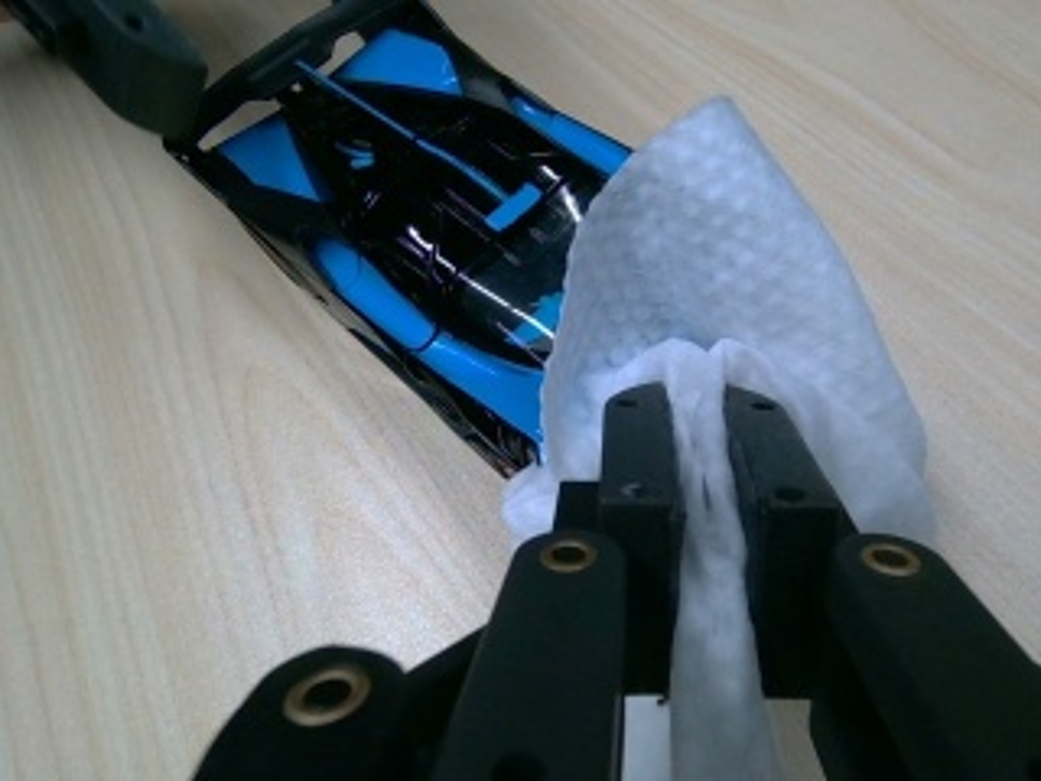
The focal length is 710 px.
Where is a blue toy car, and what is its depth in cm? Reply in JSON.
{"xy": [408, 187], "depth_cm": 14.3}
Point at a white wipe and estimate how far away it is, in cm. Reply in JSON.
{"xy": [710, 287], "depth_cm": 9.3}
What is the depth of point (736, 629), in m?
0.074
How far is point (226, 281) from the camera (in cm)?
17.2
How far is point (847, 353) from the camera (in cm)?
9.4
